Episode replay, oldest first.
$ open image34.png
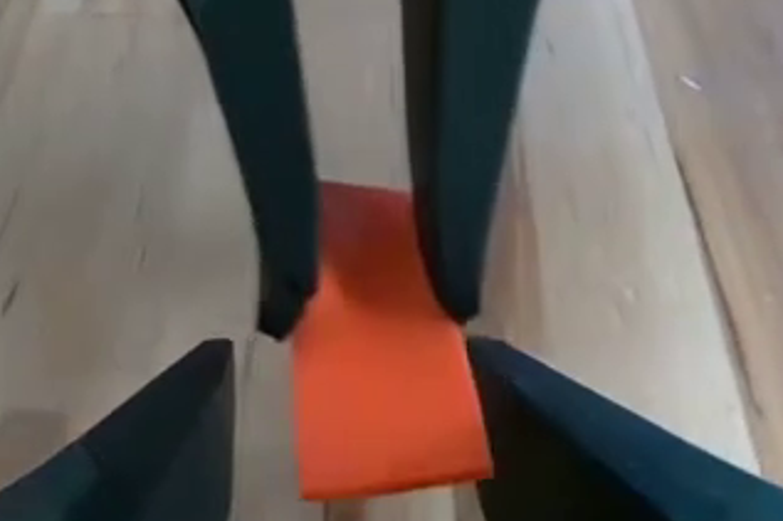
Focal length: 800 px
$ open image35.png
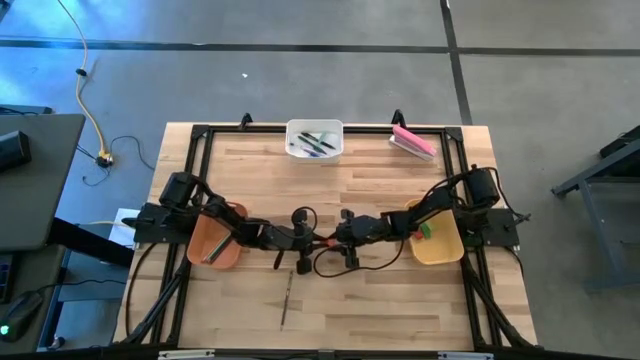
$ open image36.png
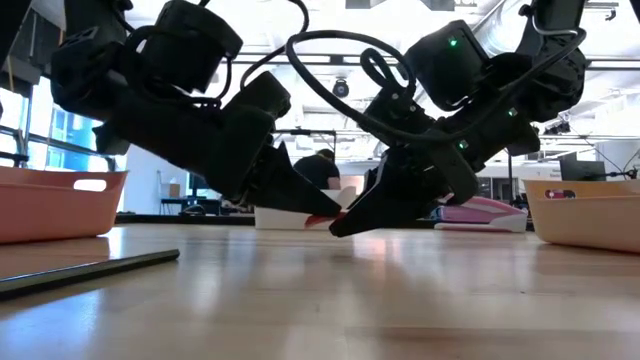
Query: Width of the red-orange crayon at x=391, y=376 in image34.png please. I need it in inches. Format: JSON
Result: {"estimate_in": 0.8}
